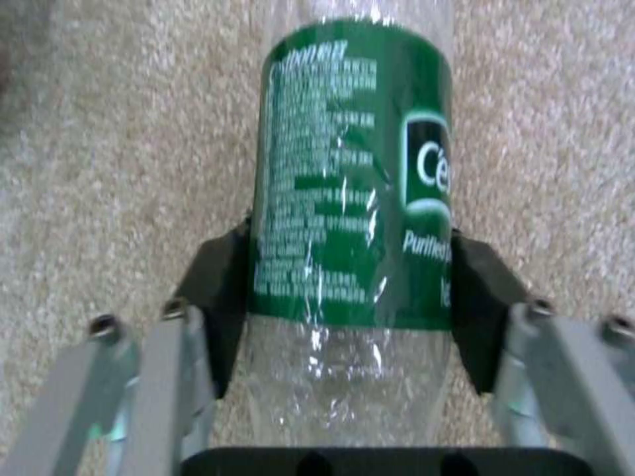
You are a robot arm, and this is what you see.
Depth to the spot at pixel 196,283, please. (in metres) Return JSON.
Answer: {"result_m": 0.086}
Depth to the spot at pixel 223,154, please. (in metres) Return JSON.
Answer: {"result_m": 0.125}
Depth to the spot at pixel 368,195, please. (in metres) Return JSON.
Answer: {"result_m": 0.082}
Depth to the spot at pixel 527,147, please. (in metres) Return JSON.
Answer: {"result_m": 0.136}
